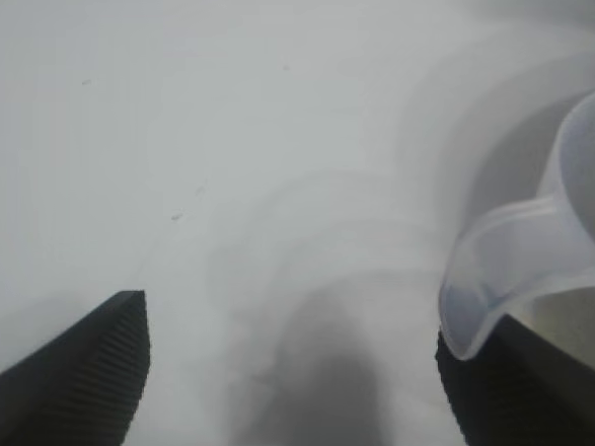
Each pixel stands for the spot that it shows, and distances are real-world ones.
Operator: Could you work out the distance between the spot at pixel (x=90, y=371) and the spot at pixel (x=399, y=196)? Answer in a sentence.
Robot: The distance of the spot at pixel (x=90, y=371) from the spot at pixel (x=399, y=196) is about 13.8 cm.
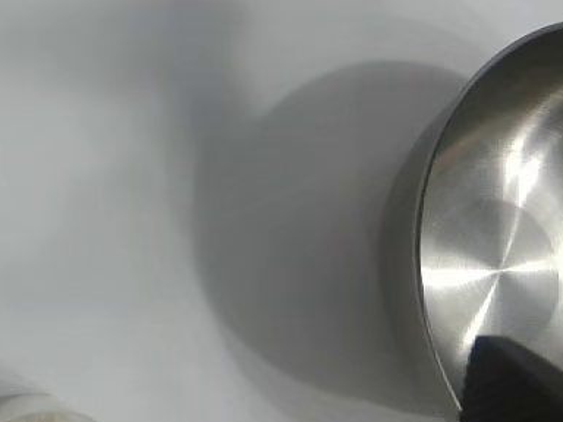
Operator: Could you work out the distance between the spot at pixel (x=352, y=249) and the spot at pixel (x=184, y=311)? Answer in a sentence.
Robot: The distance of the spot at pixel (x=352, y=249) from the spot at pixel (x=184, y=311) is about 8.8 cm.
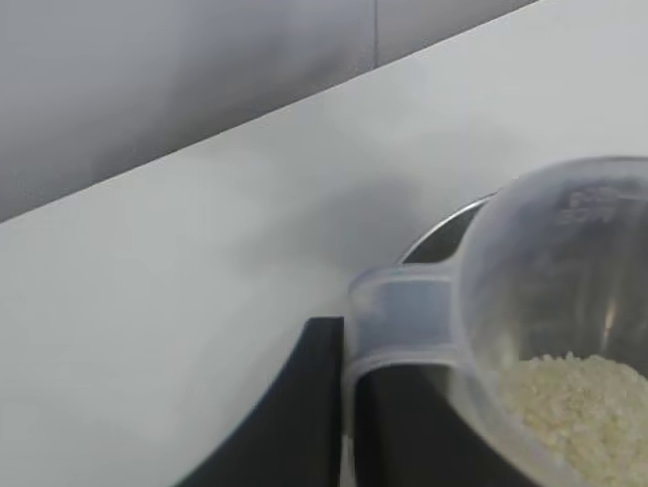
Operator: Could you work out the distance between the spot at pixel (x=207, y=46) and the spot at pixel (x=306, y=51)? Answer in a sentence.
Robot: The distance of the spot at pixel (x=207, y=46) from the spot at pixel (x=306, y=51) is about 8.8 cm.
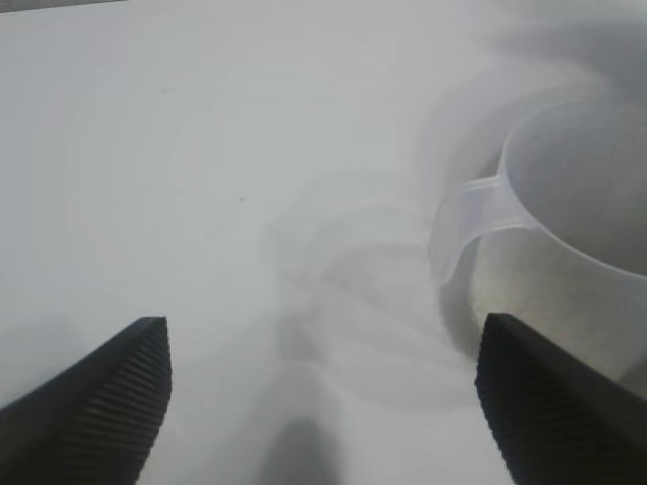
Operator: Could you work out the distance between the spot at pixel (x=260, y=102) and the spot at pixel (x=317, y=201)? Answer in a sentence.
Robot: The distance of the spot at pixel (x=260, y=102) from the spot at pixel (x=317, y=201) is about 8.2 cm.
